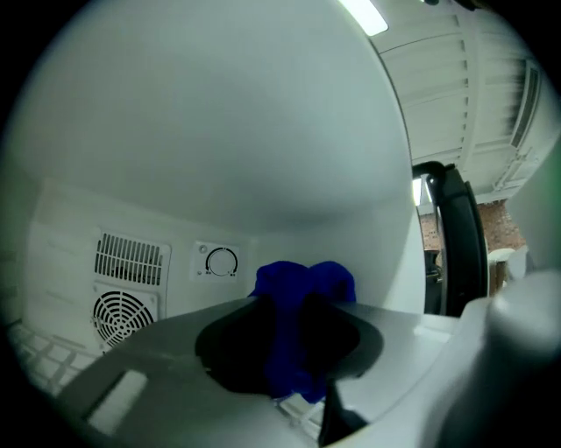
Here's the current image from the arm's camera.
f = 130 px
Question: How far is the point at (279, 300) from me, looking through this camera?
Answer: 9.5cm

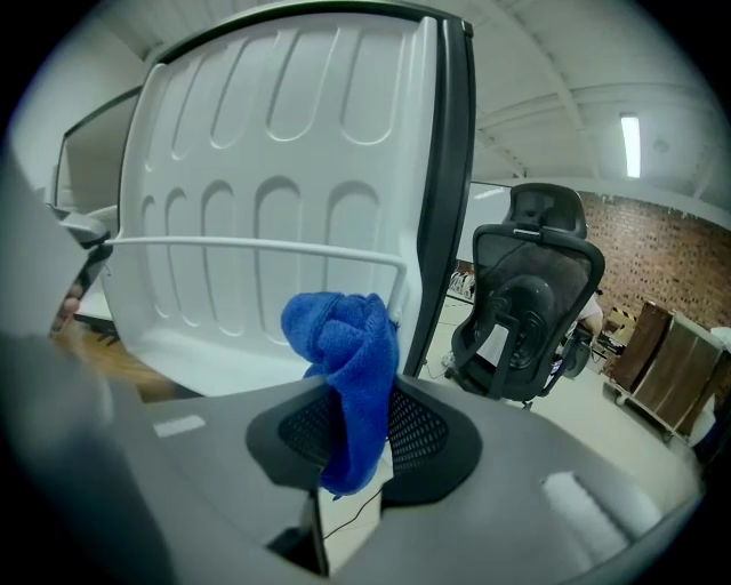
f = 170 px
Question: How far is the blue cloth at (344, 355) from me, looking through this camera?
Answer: 8.0cm

